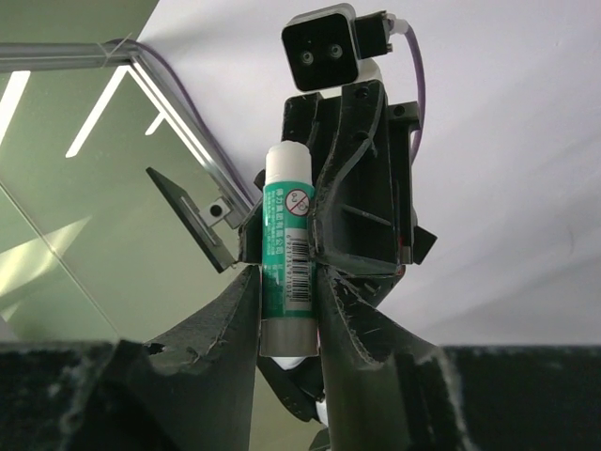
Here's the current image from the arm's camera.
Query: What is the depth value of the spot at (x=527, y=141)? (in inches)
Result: About 21.5 inches.
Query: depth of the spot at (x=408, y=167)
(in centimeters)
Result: That's 22.1 centimeters.
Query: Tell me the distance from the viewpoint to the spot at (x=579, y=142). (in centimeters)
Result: I'd say 52.4 centimeters.
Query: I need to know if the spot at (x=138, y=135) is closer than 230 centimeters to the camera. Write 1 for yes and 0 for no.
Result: 1
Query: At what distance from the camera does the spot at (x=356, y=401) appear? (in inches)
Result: Close to 2.5 inches.
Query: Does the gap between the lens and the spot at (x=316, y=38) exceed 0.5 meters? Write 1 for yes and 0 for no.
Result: 0
